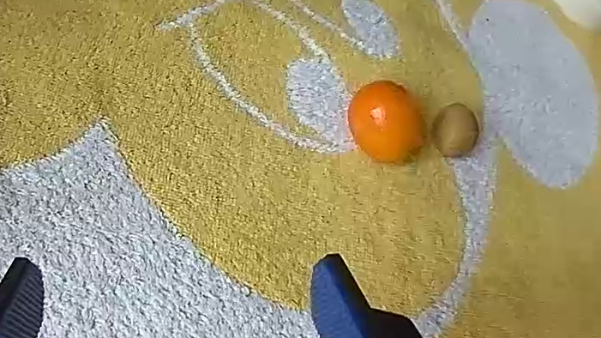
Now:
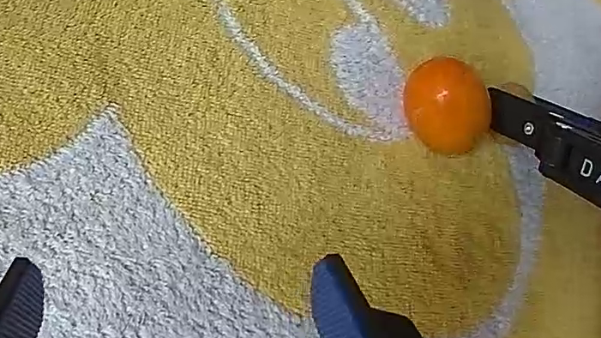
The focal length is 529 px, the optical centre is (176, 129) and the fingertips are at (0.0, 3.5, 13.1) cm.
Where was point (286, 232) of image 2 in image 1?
[240, 220]
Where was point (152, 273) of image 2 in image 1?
[128, 245]
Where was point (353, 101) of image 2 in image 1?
[304, 119]
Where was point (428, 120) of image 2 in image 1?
[365, 132]
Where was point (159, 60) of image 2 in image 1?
[144, 85]
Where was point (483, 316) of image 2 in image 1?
[424, 305]
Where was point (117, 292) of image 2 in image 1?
[100, 257]
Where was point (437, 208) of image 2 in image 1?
[379, 209]
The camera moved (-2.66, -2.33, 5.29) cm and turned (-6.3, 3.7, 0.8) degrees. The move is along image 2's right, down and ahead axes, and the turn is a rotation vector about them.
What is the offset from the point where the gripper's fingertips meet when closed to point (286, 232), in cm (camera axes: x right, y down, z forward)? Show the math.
In image 1: (240, 220)
Lens distortion: small
Without the rotation = (240, 220) rotated by (6.3, -3.7, -0.8) degrees = (206, 160)
Parallax in x = 206 − 286 = -80 px
Pixels from centre = 206 − 176 = 30 px
Depth = (focal length × move right − pixels from centre × move ahead) ÷ parallax = (529 × (-2.66) − 30 × 5.29) ÷ (-80) = (-1407.14 − 158.7) ÷ (-80) = -1565.84 ÷ (-80) = 19.6 cm
Right of the camera = (x − centre x) × depth ÷ focal length = (286 − 176) × 19.6 ÷ 529 = 4.1 cm
Down from the camera = (y − centre y) × depth ÷ focal length = (232 − 129) × 19.6 ÷ 529 = 3.8 cm
Offset = (right, down, depth) − fingertips = (4.1, 3.8, 19.6) − (0.0, 3.5, 13.1) = (4.1, 0.3, 6.5) cm
Between the fingers? no
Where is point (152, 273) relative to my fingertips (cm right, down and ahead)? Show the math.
In image 1: (128, 245)
Lens distortion: small
Without the rotation = (128, 245) rotated by (6.3, -3.7, -0.8) degrees = (96, 187)
Parallax in y = 187 − 273 = -86 px
Pixels from centre = 187 − 129 = 58 px
Depth = (focal length × move down − pixels from centre × move ahead) ÷ parallax = (529 × (-2.33) − 58 × 5.29) ÷ (-86) = (-1232.57 − 306.82) ÷ (-86) = -1539.39 ÷ (-86) = 17.9 cm
Right of the camera = (x − centre x) × depth ÷ focal length = (152 − 176) × 17.9 ÷ 529 = -0.8 cm
Down from the camera = (y − centre y) × depth ÷ focal length = (273 − 129) × 17.9 ÷ 529 = 4.9 cm
Offset = (right, down, depth) − fingertips = (-0.8, 4.9, 17.9) − (0.0, 3.5, 13.1) = (-0.8, 1.4, 4.8) cm
Between the fingers? no
